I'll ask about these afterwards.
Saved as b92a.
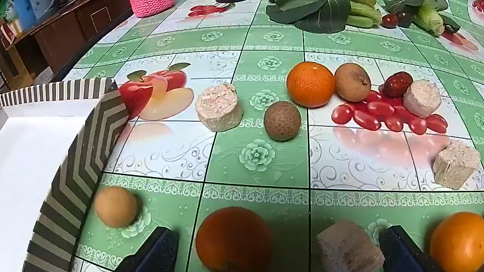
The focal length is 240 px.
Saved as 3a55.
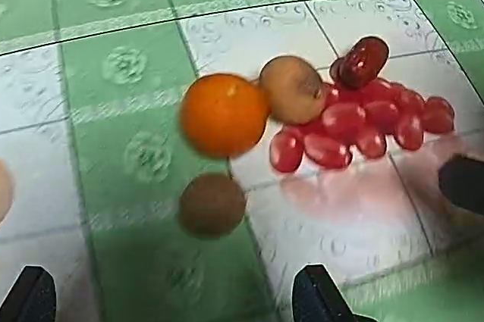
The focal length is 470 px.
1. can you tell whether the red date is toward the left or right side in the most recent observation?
right
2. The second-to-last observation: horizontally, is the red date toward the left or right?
right
